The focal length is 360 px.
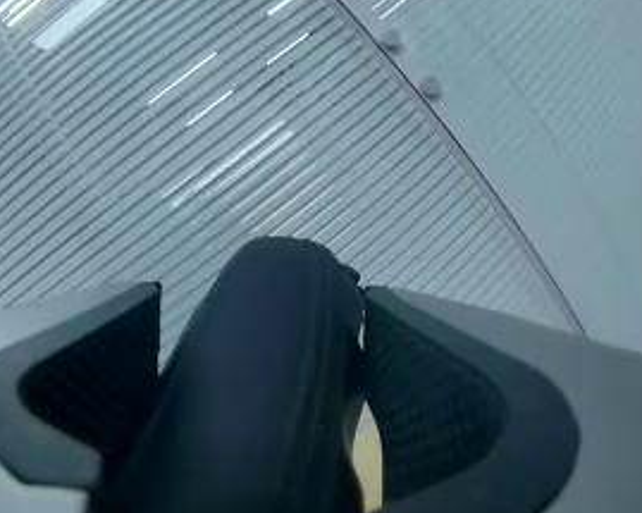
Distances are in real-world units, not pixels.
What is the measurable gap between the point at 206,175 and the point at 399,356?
50.9cm

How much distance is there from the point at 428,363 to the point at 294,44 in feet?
1.858

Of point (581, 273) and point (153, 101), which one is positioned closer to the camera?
point (153, 101)

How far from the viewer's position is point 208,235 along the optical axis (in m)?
0.569

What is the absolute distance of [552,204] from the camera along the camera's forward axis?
0.646 meters

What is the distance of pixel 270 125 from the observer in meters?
0.543

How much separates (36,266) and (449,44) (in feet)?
2.777

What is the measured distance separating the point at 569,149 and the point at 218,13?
2.333 feet

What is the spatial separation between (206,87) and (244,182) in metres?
0.171

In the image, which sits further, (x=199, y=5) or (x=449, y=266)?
(x=449, y=266)

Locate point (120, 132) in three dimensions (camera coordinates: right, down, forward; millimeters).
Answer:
(-332, -187, 515)

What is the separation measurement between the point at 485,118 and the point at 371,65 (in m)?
0.228

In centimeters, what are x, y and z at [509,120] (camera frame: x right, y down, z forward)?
(35.0, -22.0, 60.0)

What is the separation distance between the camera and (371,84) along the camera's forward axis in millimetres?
550

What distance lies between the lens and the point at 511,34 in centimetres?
57.3

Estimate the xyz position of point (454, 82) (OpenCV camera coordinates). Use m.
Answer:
(0.244, -0.284, 0.570)

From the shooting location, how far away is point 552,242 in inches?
25.95

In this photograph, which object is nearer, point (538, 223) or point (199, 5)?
point (199, 5)

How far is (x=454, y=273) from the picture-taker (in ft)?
2.087

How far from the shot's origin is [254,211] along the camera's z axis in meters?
0.569

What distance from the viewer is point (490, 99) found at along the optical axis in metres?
0.587
